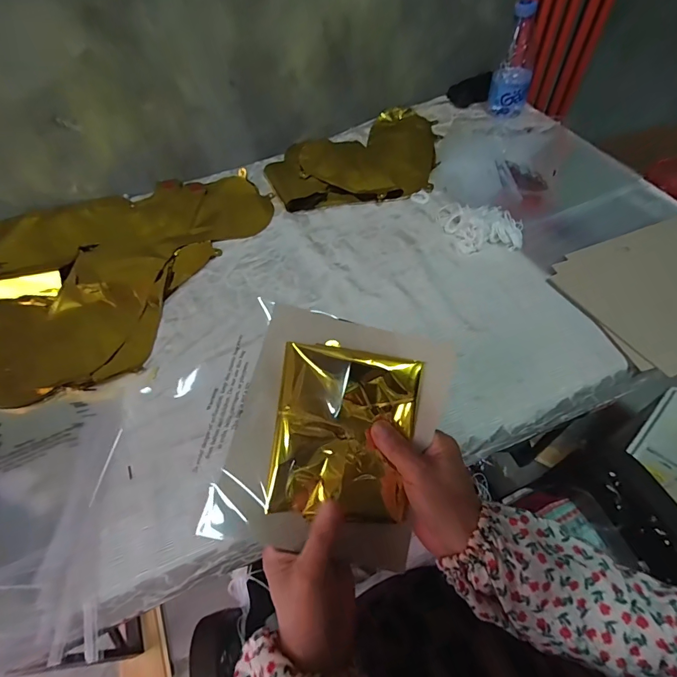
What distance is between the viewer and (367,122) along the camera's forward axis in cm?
74.5

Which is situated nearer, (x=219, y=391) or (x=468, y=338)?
(x=219, y=391)

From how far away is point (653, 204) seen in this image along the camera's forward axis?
53.5cm

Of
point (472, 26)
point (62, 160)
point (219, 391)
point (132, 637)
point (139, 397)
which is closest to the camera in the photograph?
point (219, 391)

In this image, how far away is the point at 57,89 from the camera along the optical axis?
535 mm

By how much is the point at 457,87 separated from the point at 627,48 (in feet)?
1.98

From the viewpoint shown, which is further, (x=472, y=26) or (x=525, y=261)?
(x=472, y=26)

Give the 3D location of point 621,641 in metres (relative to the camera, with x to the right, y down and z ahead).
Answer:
(0.186, 0.200, 0.258)

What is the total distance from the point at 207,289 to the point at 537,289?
432 millimetres

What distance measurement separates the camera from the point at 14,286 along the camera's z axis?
21.47 inches

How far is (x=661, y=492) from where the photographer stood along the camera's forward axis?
1.446 ft

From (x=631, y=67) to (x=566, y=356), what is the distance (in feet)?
3.38

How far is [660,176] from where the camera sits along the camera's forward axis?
1053mm

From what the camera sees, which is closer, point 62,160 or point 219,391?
point 219,391

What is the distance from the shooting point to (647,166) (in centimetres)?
106.8

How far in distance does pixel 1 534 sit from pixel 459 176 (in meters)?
0.72

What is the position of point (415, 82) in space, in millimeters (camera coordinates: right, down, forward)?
(140, -468, 718)

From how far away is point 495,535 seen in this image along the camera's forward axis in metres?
0.28

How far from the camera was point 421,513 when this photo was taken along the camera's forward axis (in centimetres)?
30.3

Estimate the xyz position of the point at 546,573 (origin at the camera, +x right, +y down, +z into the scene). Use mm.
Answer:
(141, 160, 267)

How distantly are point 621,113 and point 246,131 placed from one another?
1.01 metres

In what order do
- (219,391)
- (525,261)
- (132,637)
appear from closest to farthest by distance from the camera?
1. (219,391)
2. (525,261)
3. (132,637)

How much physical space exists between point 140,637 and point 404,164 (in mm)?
1147
